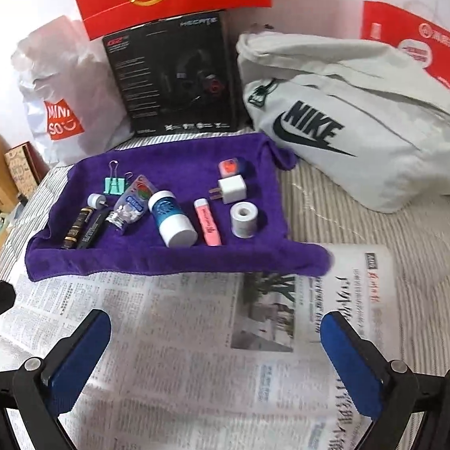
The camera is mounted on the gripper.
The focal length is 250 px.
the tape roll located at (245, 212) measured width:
2.8 cm
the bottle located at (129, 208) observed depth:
30.2 cm
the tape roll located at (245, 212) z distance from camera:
27.4 cm
